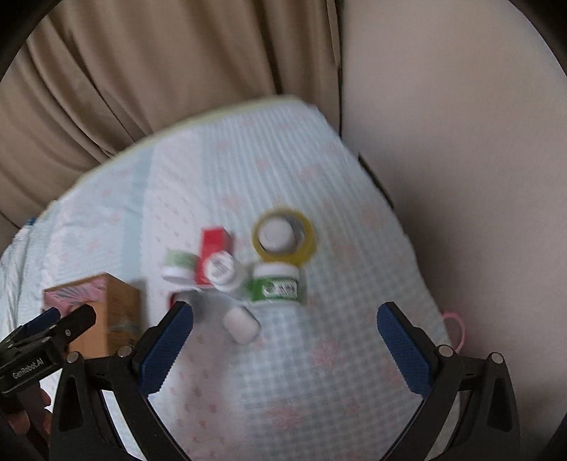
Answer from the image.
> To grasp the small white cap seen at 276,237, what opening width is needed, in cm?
5.3 cm wide.
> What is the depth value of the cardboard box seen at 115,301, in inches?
The camera is 10.3 in from the cardboard box seen at 115,301.
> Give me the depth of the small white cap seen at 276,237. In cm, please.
31.6 cm.
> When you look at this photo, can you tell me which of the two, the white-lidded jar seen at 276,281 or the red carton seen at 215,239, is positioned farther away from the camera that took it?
It's the red carton.
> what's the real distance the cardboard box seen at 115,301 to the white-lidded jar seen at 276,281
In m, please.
approx 0.264 m
